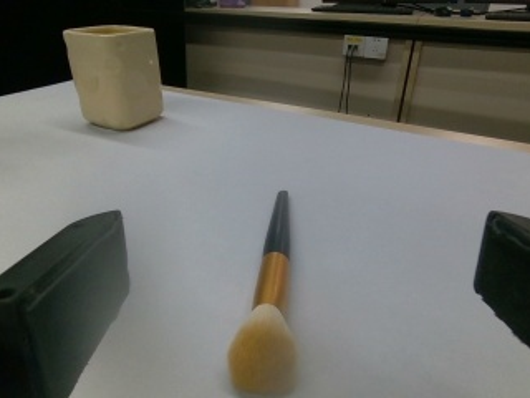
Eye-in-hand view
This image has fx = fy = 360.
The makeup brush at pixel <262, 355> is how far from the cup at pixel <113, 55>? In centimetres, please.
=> about 36.3 centimetres
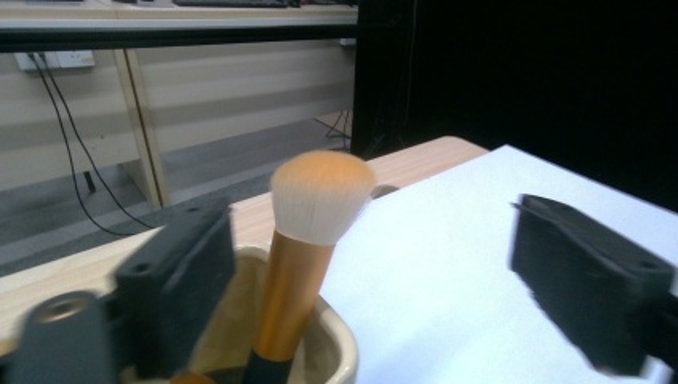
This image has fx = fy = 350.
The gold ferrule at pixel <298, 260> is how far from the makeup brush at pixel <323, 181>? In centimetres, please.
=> about 2.9 centimetres
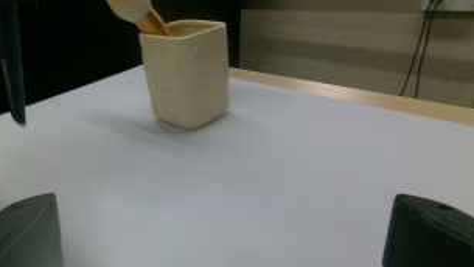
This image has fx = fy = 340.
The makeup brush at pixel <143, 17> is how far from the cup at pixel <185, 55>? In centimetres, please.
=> about 6.7 centimetres
